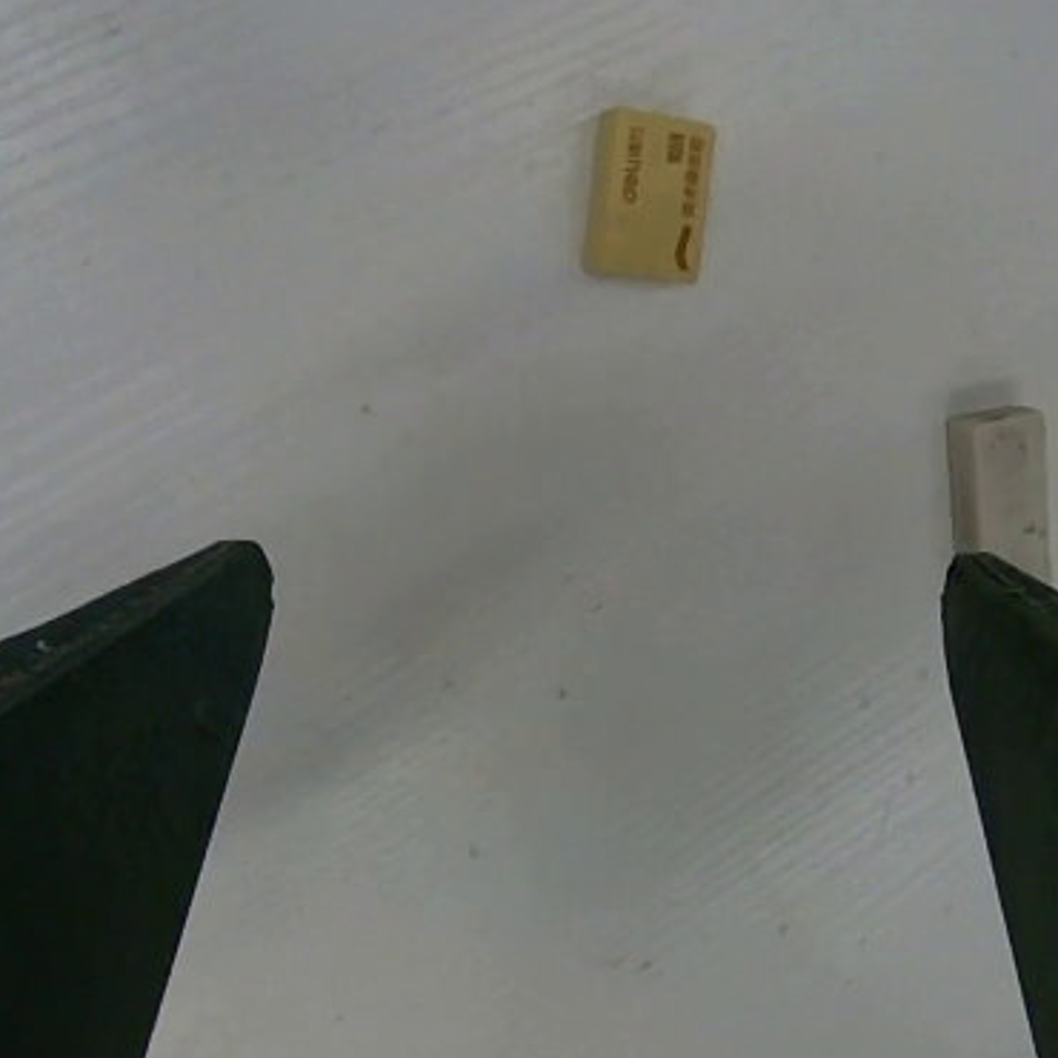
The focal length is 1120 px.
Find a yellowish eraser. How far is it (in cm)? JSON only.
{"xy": [647, 210], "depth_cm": 22.1}
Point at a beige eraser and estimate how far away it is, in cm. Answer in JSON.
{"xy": [999, 447], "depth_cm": 26.1}
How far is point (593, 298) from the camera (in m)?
0.231
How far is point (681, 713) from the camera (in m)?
0.253
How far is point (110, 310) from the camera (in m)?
0.199
